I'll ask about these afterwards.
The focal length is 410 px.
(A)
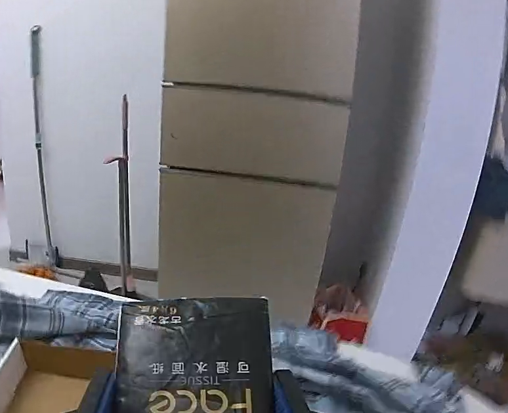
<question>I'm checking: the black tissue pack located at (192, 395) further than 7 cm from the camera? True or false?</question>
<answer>true</answer>
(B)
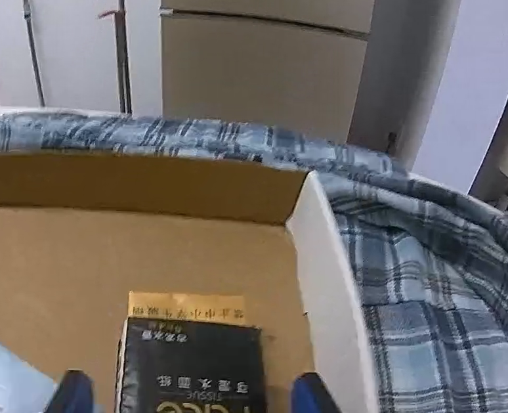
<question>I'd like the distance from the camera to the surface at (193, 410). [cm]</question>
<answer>10.5 cm</answer>
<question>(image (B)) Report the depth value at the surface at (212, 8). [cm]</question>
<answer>92.4 cm</answer>
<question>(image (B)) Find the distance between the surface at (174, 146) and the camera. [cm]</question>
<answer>28.8 cm</answer>
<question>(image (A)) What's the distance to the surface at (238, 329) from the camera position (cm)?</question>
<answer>12.0 cm</answer>
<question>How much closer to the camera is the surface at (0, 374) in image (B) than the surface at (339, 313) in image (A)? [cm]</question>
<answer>130.3 cm</answer>
